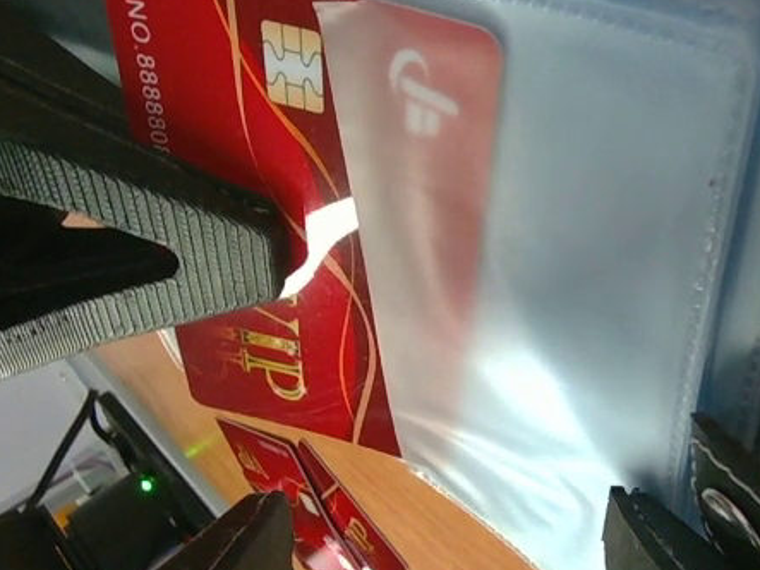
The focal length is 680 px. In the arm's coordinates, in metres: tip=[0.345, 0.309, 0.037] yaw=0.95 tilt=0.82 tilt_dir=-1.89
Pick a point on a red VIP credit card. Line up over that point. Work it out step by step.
Red VIP credit card: pixel (218, 45)
Going straight down, the gripper lands at: (526, 460)
Gap right in the image ≈ -0.046 m
Gap up in the image ≈ 0.057 m
Image right, in the arm's axes = (cos(yaw), sin(yaw)) = (cos(0.95), sin(0.95)) = (0.582, 0.813)
Image up, in the arm's axes = (-sin(yaw), cos(yaw)) = (-0.813, 0.582)
Move = gap right * image right + gap up * image up = -0.046 * (0.582, 0.813) + 0.057 * (-0.813, 0.582) = (-0.073, -0.004) m
Goal = tip + move = (0.345, 0.309) + (-0.073, -0.004) = (0.272, 0.305) m
Distance to move = sqrt((-0.073)^2 + (-0.004)^2) = 0.073 m
Lined up to begin with (within 0.02 m)? 0.073 >= 0.02, so no
